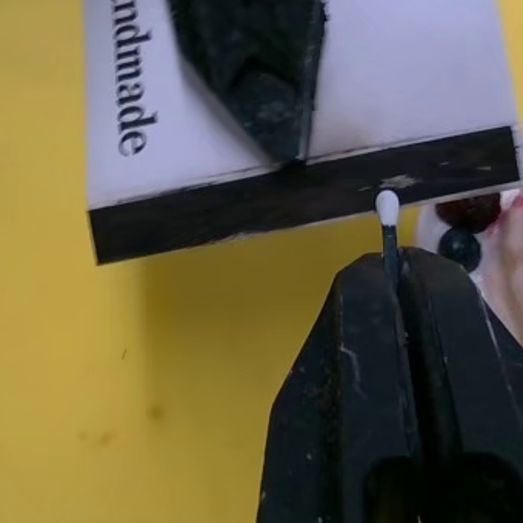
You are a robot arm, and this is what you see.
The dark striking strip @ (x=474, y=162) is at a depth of 4.4 in.
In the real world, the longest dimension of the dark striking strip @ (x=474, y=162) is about 3.3 in.
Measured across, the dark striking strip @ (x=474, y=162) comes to 0.4 in.
